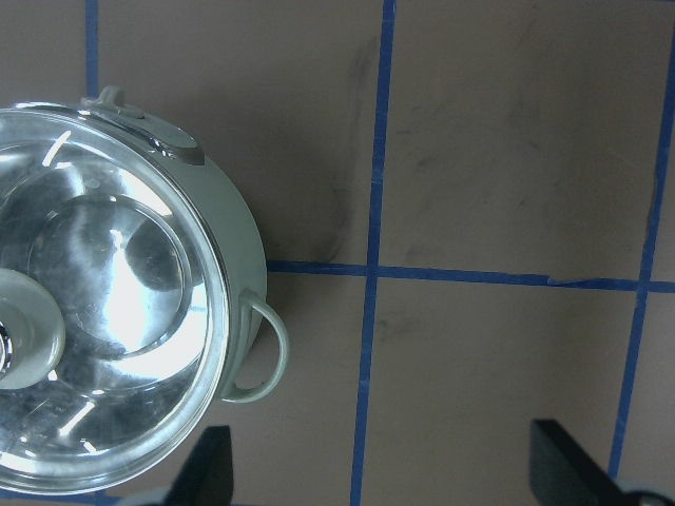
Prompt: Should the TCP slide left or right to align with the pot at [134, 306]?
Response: Left

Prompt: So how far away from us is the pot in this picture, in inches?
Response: 14.4 inches

